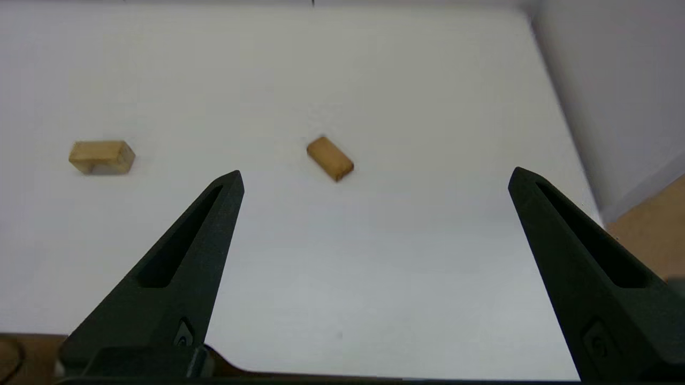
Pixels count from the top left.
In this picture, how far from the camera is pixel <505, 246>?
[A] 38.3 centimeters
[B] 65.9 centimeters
A
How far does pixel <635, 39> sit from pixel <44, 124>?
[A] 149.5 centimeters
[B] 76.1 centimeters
B
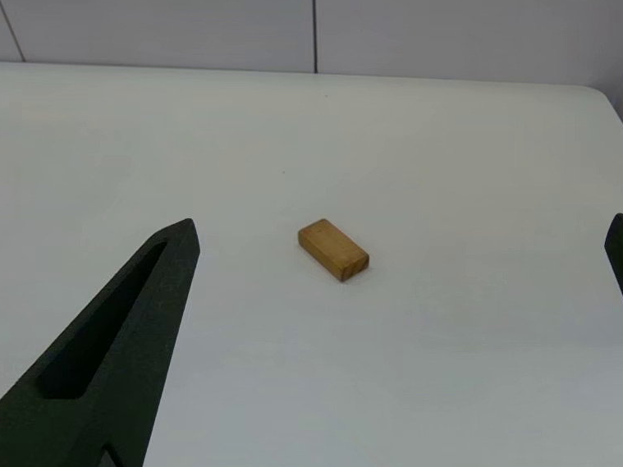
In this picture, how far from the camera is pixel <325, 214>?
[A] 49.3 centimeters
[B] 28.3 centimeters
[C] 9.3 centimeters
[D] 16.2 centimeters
A
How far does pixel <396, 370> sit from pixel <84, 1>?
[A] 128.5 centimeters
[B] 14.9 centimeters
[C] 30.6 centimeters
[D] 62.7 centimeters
D
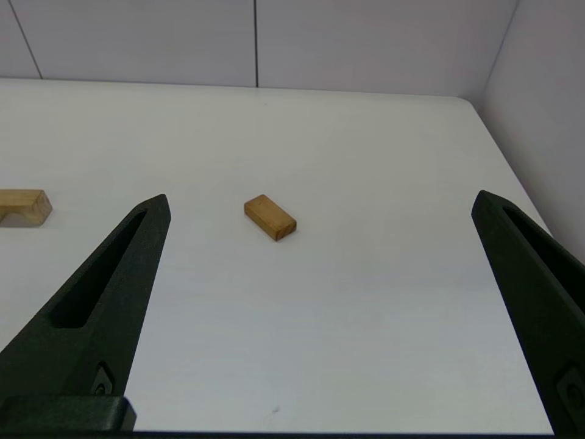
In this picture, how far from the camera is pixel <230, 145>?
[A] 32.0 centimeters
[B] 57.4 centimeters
B
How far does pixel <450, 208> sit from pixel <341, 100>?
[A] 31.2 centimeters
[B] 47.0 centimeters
A
